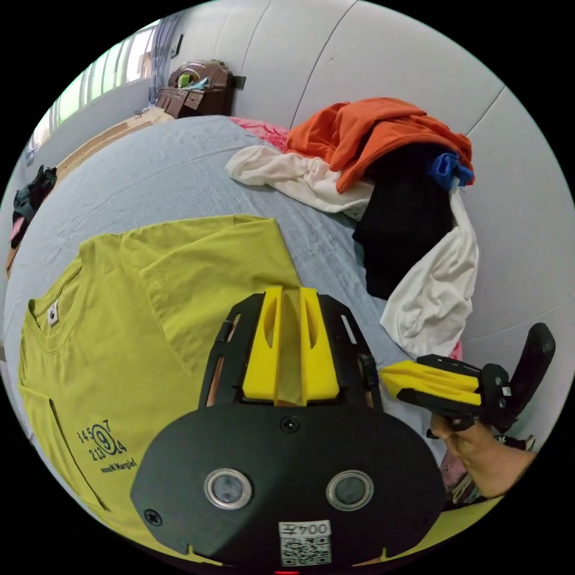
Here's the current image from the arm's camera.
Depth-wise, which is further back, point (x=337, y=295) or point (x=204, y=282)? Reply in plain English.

My answer is point (x=337, y=295).

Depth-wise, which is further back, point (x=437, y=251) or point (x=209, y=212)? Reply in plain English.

My answer is point (x=209, y=212).

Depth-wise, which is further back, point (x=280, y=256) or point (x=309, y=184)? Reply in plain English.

My answer is point (x=309, y=184).

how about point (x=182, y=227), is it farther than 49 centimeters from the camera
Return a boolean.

false

